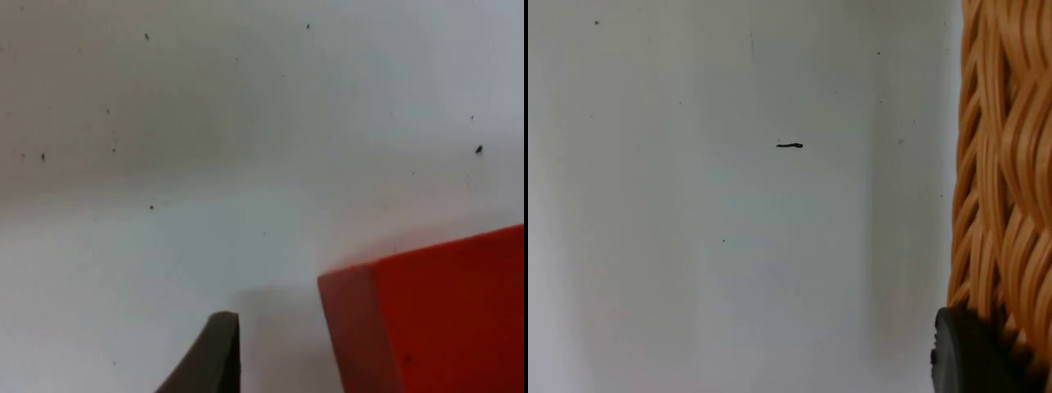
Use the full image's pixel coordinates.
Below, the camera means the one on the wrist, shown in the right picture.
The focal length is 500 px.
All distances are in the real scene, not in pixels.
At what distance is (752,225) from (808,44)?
0.297 ft

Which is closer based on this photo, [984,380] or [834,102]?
[984,380]

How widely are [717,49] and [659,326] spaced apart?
0.428 feet

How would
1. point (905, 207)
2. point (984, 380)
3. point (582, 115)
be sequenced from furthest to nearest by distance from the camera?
point (905, 207), point (582, 115), point (984, 380)

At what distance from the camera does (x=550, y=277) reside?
0.21 metres

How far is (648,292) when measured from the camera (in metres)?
0.23

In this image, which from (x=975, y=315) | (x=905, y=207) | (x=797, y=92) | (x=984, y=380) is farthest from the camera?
(x=905, y=207)

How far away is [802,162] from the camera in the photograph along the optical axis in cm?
25.1

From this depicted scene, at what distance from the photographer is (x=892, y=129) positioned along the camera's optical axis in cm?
27.1

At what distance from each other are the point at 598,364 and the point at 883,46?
8.06 inches

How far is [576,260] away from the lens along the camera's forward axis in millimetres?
215

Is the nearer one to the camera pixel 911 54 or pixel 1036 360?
pixel 1036 360

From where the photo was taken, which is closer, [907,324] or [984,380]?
[984,380]

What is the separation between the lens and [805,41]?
9.24 inches

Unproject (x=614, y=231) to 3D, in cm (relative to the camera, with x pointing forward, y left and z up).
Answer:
(21.9, 7.7, -1.1)

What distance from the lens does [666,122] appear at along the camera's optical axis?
0.22 m

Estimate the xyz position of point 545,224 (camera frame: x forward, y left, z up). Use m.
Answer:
(0.206, 0.100, -0.007)

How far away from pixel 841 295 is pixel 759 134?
0.11m

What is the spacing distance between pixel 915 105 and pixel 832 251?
3.59 inches

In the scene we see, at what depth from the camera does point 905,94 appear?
269 mm

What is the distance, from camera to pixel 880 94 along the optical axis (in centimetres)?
26.1

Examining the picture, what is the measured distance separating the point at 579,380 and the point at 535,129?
11.3 cm

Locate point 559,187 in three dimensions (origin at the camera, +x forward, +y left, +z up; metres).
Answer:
(0.205, 0.094, 0.007)
